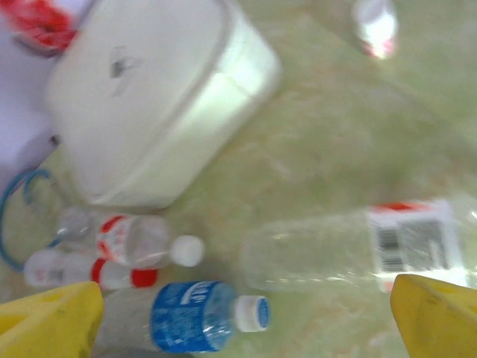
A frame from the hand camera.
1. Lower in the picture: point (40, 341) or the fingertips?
Point (40, 341)
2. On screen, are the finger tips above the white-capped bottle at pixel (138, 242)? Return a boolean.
False
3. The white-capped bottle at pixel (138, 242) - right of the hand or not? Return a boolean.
False
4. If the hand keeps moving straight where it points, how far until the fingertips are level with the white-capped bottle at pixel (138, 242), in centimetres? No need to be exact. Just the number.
19
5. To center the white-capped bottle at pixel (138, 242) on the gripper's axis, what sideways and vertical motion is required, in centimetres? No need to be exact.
left: 11, down: 12
